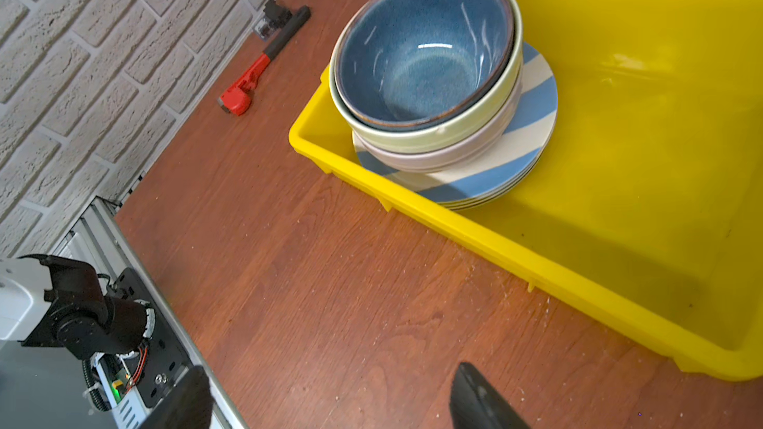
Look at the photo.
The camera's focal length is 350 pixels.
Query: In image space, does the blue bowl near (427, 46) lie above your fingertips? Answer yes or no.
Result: yes
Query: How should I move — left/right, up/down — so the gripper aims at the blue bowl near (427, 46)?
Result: 0.095 metres to the right and 0.047 metres up
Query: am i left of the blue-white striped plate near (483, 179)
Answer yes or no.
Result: yes
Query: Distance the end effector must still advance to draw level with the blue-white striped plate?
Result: 0.224 metres
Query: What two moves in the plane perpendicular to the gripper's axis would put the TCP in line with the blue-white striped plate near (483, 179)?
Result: 0.143 metres to the right and 0.053 metres down
